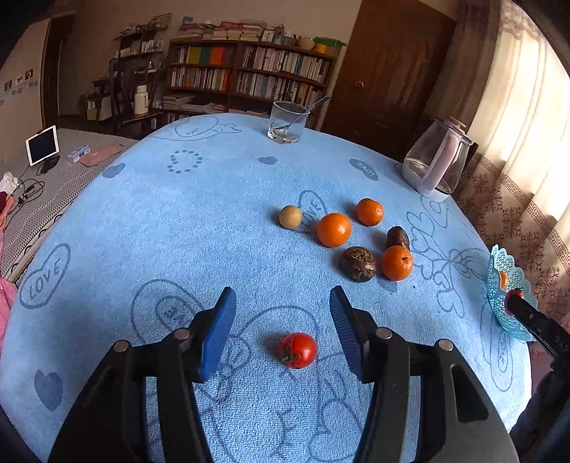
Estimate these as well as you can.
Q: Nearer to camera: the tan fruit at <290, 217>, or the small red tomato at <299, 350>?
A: the small red tomato
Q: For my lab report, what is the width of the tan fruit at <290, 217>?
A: 26 millimeters
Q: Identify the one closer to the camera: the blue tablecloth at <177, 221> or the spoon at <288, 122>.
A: the blue tablecloth
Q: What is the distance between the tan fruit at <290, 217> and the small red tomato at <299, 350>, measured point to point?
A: 139 millimeters
